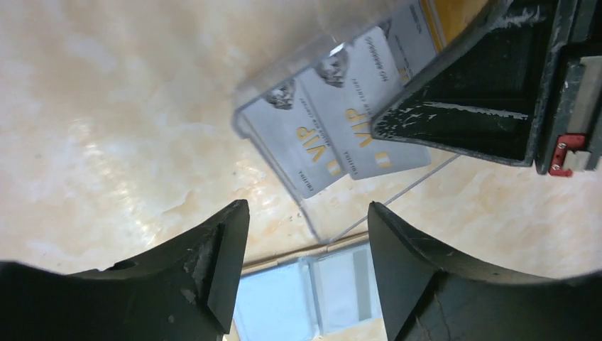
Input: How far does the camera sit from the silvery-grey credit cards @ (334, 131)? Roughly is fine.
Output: ~20 centimetres
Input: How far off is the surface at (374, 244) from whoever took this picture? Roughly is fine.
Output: ~13 centimetres
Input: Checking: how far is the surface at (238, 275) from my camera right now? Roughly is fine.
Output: ~13 centimetres
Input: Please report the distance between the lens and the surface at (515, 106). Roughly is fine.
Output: ~13 centimetres
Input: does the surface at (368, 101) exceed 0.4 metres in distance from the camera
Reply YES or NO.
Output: NO
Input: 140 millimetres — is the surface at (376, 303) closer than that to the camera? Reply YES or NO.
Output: NO
